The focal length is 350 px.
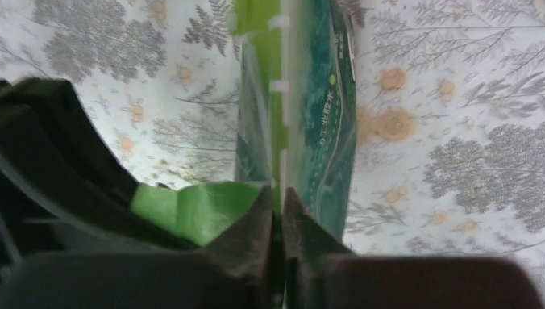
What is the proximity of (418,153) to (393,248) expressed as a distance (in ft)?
0.315

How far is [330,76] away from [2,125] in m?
0.130

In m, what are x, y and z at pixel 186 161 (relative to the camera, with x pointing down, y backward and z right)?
(0.007, -0.341, -0.083)

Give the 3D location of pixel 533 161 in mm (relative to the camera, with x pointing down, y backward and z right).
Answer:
(6, -292, 225)

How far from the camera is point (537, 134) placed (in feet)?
0.937

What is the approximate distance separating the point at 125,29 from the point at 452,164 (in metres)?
0.316

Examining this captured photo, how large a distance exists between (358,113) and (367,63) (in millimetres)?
43

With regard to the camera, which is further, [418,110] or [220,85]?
[220,85]

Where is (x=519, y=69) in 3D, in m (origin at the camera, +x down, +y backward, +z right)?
(-0.069, -0.274, 0.200)

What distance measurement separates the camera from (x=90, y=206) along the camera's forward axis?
0.427 feet

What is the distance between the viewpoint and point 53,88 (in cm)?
13.5

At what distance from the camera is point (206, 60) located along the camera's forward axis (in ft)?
1.017

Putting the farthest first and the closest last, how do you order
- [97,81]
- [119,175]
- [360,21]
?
[97,81] → [360,21] → [119,175]

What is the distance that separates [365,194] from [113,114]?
0.252 meters

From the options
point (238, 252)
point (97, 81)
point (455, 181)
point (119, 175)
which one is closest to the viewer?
point (238, 252)

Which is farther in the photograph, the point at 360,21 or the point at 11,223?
the point at 360,21

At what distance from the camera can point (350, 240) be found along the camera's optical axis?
0.338 meters

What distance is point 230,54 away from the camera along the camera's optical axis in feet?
1.002

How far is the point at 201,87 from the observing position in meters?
0.318

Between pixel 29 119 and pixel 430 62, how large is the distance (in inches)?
10.88

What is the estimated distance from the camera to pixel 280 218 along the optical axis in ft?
0.346

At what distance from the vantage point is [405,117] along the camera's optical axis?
0.298m
